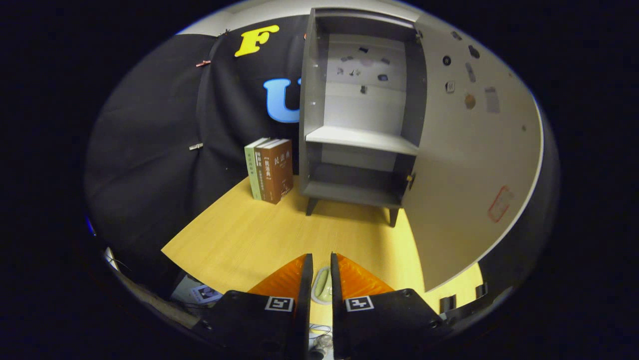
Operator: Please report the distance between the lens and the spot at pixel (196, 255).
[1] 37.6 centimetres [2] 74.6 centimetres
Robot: [1]
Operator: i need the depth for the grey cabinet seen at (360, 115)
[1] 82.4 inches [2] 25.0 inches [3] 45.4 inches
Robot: [2]
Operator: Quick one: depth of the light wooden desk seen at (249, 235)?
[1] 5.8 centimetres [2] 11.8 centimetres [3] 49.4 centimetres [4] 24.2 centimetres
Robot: [3]
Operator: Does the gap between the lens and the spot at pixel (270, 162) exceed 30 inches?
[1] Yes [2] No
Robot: [2]
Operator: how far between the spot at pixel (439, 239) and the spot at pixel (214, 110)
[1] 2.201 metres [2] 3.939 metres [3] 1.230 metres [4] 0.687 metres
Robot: [3]
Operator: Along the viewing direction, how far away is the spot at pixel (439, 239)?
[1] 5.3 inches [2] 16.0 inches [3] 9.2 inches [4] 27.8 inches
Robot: [3]
